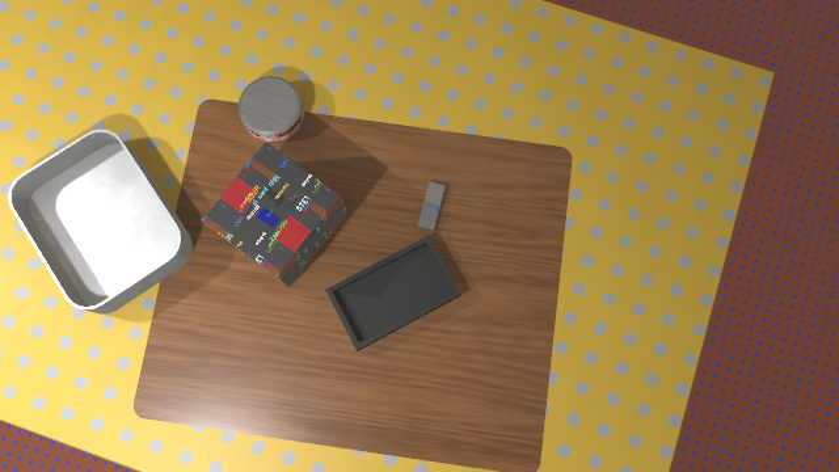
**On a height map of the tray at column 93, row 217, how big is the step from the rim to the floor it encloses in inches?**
2

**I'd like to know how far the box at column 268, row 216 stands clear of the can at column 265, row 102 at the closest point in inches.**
1

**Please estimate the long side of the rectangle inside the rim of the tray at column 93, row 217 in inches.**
8

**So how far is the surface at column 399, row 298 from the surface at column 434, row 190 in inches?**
6

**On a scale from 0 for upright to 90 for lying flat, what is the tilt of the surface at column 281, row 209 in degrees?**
90

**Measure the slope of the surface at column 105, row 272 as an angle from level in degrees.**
0

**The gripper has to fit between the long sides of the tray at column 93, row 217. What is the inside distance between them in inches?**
6

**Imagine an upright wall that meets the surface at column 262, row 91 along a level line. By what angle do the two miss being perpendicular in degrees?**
0

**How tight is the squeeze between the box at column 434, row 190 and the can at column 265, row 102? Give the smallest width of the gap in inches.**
8

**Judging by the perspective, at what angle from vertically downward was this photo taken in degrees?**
12

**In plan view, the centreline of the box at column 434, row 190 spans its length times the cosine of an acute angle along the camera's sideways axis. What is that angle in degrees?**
75

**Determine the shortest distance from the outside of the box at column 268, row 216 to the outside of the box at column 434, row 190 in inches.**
4

